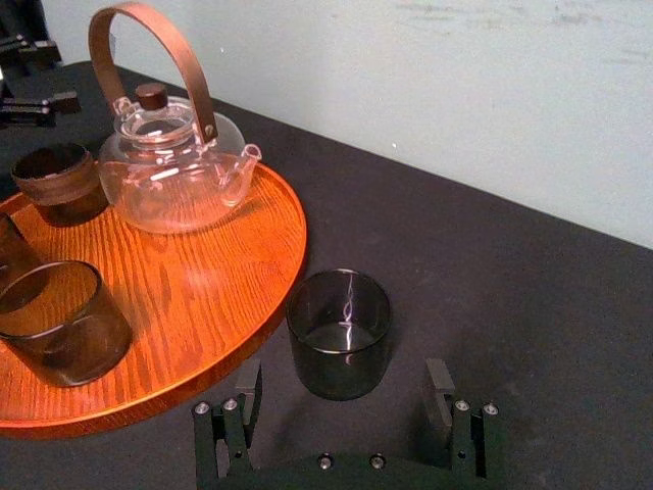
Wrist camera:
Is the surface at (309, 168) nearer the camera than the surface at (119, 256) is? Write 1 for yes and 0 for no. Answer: 0
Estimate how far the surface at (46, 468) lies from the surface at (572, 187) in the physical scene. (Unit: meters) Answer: 0.460m
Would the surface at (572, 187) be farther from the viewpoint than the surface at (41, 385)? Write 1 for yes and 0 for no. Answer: 1
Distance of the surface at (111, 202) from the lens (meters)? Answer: 0.370m
